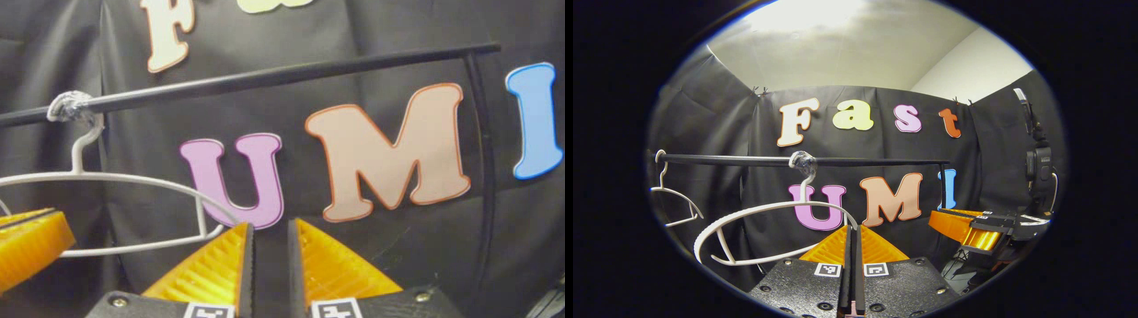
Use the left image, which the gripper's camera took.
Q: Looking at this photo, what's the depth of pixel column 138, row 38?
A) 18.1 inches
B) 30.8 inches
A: B)
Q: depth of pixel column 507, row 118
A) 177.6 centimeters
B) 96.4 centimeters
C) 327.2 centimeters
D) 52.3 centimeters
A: D)
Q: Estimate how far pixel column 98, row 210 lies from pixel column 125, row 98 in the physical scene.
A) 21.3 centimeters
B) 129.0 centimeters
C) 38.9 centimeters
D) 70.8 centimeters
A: D)
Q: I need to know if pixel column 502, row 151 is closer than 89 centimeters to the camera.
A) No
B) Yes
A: B)
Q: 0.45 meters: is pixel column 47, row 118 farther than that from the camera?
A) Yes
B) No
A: B)
